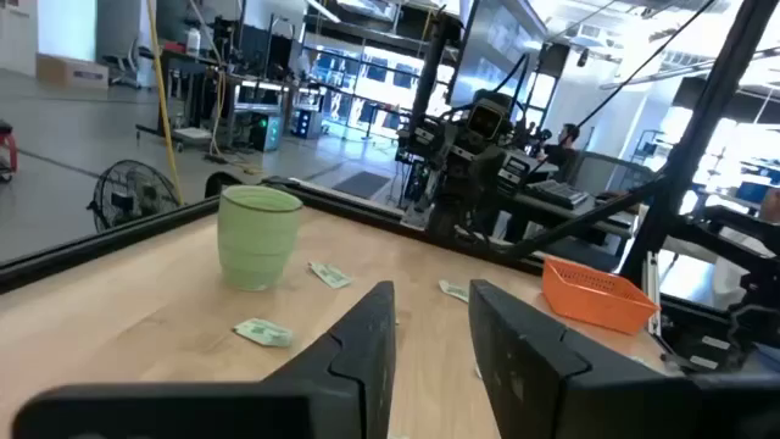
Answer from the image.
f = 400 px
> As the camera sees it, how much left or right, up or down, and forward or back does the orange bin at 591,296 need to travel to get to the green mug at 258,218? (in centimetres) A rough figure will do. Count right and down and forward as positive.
(-43, -11, -17)
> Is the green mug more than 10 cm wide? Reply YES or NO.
NO
